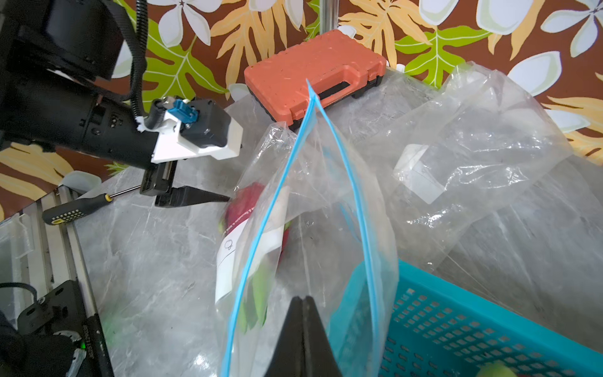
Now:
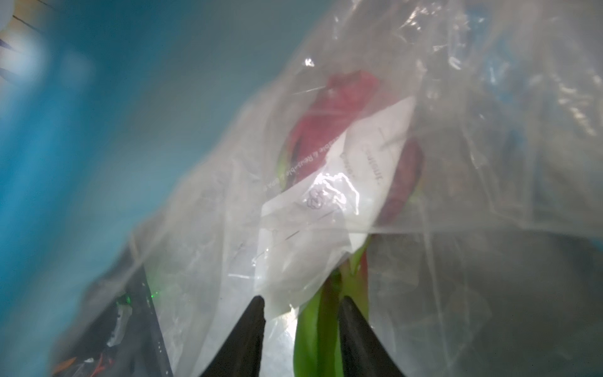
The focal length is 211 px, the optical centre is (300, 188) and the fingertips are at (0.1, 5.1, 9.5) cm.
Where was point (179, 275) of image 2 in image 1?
[135, 317]
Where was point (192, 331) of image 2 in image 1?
[144, 360]
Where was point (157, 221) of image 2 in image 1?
[118, 273]
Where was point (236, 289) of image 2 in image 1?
[184, 318]
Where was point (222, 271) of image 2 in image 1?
[173, 307]
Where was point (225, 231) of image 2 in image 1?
[179, 276]
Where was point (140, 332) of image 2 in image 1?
[91, 372]
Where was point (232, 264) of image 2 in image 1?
[182, 300]
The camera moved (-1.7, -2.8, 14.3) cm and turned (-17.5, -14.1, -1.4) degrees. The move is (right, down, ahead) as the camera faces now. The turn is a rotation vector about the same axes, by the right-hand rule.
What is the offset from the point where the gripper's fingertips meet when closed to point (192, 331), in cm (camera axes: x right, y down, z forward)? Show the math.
Same point in image 1: (144, 360)
Lens distortion: small
With the camera's turn undone = (144, 360) rotated by (17.5, 14.1, 1.4) degrees = (227, 257)
Disparity in y = 257 - 331 = -74 px
Pixels from centre = 257 - 188 = 69 px
Depth = (focal length · move down - pixels from centre · move ahead) / disparity = (211 · (-2.8) - 69 · 14.3) / (-74) = (-590.8 - 986.7) / (-74) = -1577.5 / (-74) = 21.3 cm
Right of the camera ≈ -10.8 cm
Down from the camera ≈ 13.5 cm
Offset = (right, down, depth) - fingertips = (-10.8, 13.5, 21.3) - (0.1, 5.1, 9.5) = (-10.9, 8.4, 11.8) cm
If I closed now, would that point be between the fingertips? no
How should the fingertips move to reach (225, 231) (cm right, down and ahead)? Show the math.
Same point in image 1: (179, 276)
Lens distortion: small, but non-square pixels can throw off triangulation
Depth ≈ 22.1 cm
Right of the camera ≈ -7.8 cm
Down from the camera ≈ 4.2 cm
Offset = (right, down, depth) - fingertips = (-7.8, 4.2, 22.1) - (0.1, 5.1, 9.5) = (-7.9, -0.9, 12.6) cm
If I closed now, would that point be between the fingertips? no
